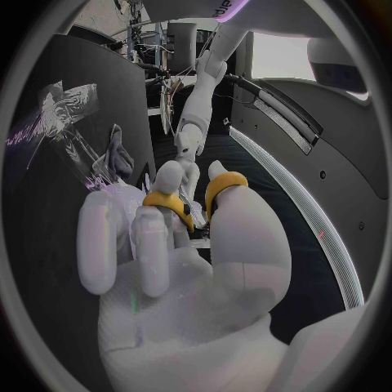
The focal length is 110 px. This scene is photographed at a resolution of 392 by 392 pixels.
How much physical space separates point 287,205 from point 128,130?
170.4 centimetres

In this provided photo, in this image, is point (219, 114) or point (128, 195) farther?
point (219, 114)

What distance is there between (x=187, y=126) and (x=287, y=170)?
5.273 ft

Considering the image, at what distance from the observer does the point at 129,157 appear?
33.5 centimetres

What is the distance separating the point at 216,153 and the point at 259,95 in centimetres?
158.5

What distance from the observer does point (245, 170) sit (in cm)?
165.0

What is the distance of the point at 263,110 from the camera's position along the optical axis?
45.6 centimetres

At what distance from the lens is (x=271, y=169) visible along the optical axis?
152.7 cm

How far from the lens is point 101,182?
0.513 ft

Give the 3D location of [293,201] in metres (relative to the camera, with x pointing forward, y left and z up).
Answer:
(1.151, -1.366, -0.071)

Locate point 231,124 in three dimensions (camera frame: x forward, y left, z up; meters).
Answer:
(2.678, -1.039, 1.544)

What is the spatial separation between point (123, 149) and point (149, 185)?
1.095 feet

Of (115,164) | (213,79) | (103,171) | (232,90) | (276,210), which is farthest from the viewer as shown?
(232,90)

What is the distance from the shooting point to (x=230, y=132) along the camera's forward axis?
9.337ft

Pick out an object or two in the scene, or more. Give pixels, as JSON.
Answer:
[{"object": "yellow rings", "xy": [212, 195]}]

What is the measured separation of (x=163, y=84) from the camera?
1.21 m

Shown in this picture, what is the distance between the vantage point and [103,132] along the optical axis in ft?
0.75

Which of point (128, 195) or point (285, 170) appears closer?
point (128, 195)
